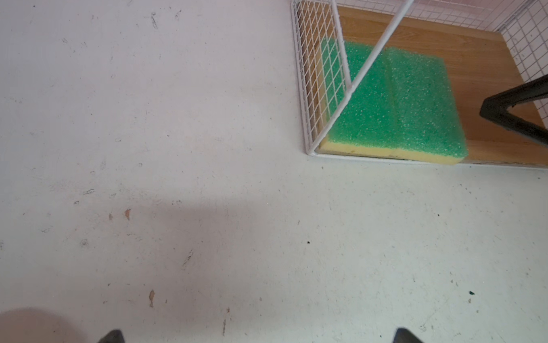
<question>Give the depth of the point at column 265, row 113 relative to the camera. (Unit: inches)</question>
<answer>It's about 10.8 inches away.</answer>
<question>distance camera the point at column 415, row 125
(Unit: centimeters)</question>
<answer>The depth is 27.2 centimeters.</answer>
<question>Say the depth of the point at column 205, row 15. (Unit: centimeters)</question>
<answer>Maybe 31.2 centimeters.</answer>
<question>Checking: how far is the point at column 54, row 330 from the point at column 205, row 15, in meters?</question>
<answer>~0.308 meters</answer>
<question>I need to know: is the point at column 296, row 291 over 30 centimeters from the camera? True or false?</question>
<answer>False</answer>
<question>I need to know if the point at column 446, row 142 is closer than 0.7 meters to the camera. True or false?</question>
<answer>True</answer>
